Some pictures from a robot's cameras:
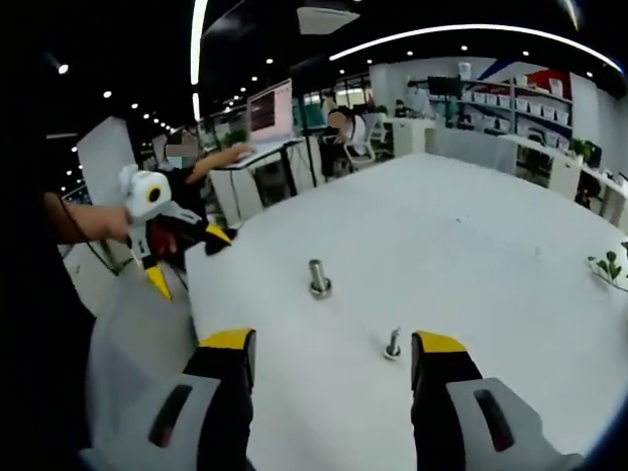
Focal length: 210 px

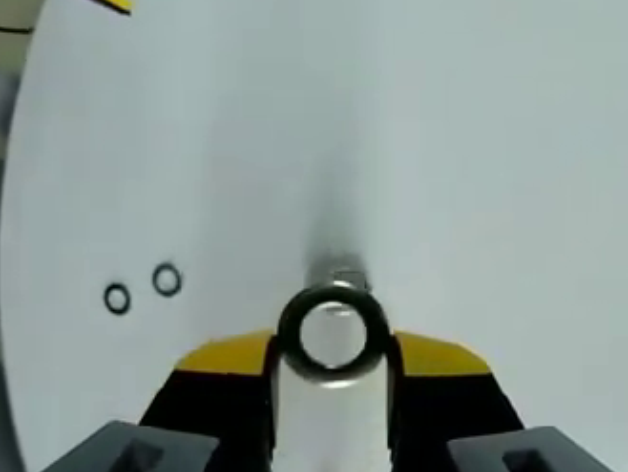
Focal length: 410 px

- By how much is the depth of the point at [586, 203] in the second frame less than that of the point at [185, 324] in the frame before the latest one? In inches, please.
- 4.4 inches
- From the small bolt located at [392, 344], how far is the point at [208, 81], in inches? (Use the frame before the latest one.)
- 188.4 inches
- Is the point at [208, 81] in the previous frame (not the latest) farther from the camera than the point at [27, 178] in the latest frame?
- yes
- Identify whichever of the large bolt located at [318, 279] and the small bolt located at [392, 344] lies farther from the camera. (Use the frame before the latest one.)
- the large bolt
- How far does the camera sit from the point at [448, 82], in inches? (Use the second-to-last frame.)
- 91.4 inches
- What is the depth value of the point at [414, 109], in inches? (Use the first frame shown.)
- 117.4 inches
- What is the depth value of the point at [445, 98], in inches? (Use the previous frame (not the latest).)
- 98.5 inches
